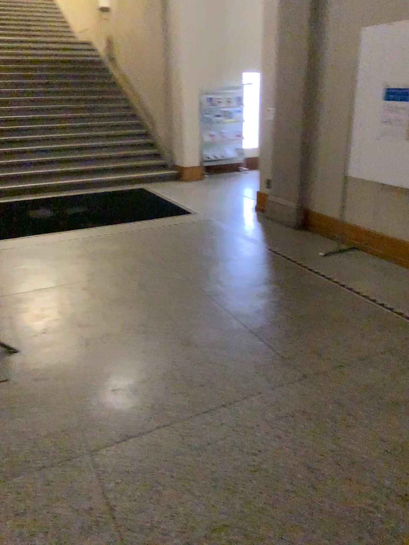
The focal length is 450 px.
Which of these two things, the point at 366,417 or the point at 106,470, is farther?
the point at 366,417

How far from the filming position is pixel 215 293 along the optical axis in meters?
3.56

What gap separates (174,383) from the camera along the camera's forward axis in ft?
8.16

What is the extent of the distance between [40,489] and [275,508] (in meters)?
0.93

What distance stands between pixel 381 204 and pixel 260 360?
2.13 m

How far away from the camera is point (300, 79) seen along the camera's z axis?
4773mm

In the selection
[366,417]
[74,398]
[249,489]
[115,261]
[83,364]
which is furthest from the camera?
[115,261]

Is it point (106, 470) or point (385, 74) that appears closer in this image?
point (106, 470)

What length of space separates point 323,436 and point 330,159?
11.0 ft

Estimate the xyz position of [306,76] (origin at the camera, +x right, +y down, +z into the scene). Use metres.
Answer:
(1.09, -2.00, 4.75)

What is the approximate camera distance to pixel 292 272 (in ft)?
12.9

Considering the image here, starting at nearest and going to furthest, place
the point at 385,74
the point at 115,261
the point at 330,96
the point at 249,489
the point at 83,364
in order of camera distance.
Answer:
the point at 249,489
the point at 83,364
the point at 385,74
the point at 115,261
the point at 330,96

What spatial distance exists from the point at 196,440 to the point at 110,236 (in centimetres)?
329

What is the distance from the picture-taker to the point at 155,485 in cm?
183

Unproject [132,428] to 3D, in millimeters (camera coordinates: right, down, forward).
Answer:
(-341, 770, 2152)

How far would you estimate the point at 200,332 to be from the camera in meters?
3.00

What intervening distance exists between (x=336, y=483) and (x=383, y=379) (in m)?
0.83

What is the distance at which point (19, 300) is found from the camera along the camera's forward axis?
3.51 metres

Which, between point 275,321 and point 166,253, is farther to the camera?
point 166,253

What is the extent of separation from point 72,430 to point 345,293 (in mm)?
2266

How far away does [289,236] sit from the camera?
4938mm

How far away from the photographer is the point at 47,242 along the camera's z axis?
4.87m

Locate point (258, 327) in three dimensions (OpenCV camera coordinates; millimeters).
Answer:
(363, 412, 3031)
